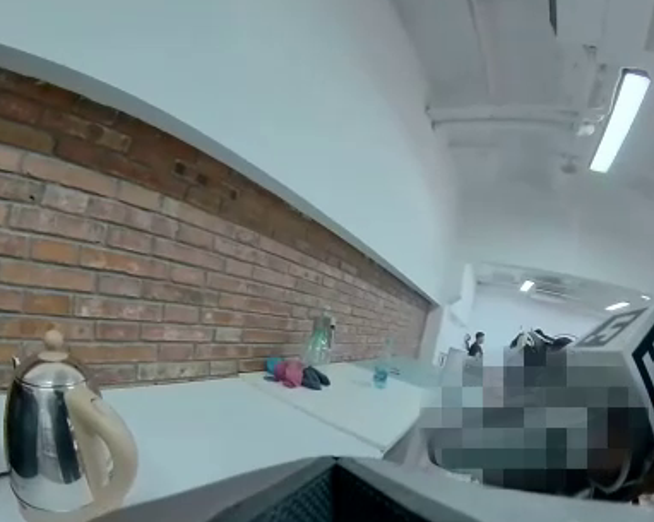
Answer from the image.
Question: is point (163, 189) more distant from the lens than point (459, 252)
(Y/N)
Answer: N

Question: is point (461, 257) more distant from the lens than point (572, 298)
(Y/N)
Answer: N

Question: is point (216, 447) more distant from the lens than point (481, 257)
(Y/N)
Answer: N

